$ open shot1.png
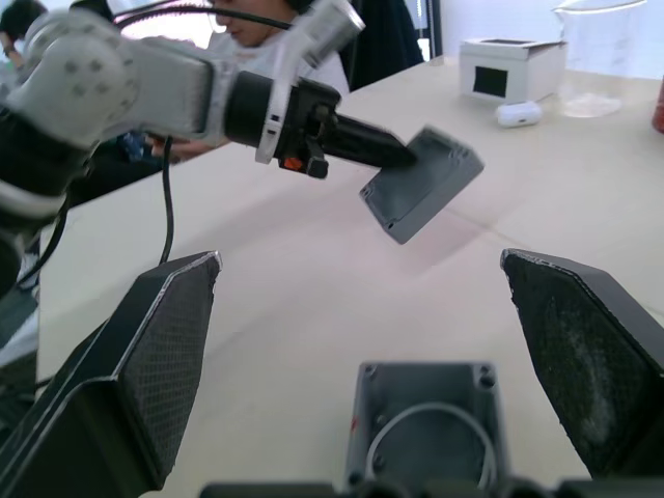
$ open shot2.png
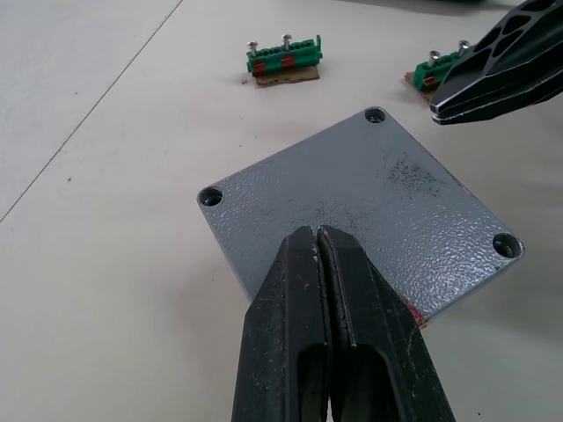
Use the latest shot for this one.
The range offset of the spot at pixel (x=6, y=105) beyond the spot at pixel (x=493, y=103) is 11.7 cm.
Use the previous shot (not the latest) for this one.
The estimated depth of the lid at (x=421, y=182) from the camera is 30.4 cm.
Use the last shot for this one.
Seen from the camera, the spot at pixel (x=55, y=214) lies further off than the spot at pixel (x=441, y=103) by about 5.6 cm.
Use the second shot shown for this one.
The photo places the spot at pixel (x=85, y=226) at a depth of 18.0 cm.
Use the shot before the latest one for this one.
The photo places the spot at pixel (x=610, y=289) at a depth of 7.0 cm.
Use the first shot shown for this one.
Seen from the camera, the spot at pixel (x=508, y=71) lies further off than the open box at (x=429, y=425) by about 35.6 cm.
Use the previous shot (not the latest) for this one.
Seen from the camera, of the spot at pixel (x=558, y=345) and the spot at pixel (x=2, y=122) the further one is the spot at pixel (x=2, y=122).
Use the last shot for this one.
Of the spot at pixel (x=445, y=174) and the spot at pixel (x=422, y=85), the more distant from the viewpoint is the spot at pixel (x=422, y=85).
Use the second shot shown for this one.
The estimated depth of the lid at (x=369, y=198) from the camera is 11.5 cm.
